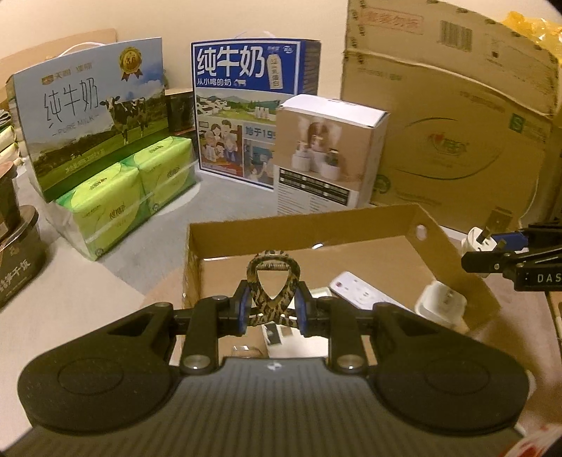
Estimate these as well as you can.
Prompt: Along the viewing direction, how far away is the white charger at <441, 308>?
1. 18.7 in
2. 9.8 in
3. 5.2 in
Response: 2

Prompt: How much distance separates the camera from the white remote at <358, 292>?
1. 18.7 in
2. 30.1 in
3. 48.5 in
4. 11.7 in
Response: 4

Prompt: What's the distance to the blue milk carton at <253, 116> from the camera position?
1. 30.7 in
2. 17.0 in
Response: 2

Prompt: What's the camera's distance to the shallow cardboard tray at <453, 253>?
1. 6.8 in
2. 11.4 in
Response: 2

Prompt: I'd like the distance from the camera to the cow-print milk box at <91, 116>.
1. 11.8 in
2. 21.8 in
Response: 1

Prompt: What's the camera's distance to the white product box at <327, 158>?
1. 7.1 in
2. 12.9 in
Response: 2

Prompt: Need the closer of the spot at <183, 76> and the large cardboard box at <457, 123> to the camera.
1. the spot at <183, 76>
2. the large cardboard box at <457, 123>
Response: 2

